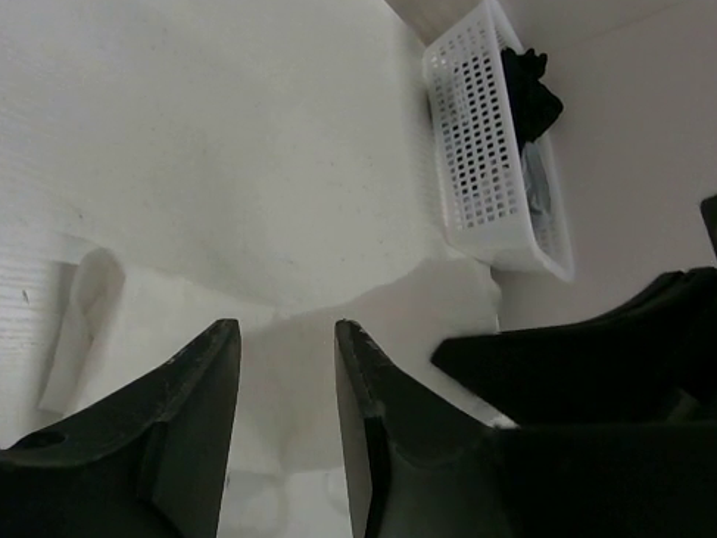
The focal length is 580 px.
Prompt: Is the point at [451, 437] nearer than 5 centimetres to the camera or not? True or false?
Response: false

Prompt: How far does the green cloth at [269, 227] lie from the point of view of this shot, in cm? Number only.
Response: green cloth not visible

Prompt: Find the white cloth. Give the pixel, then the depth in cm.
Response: [284, 401], 38.0 centimetres

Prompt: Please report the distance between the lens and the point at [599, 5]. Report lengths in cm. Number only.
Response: 80.8

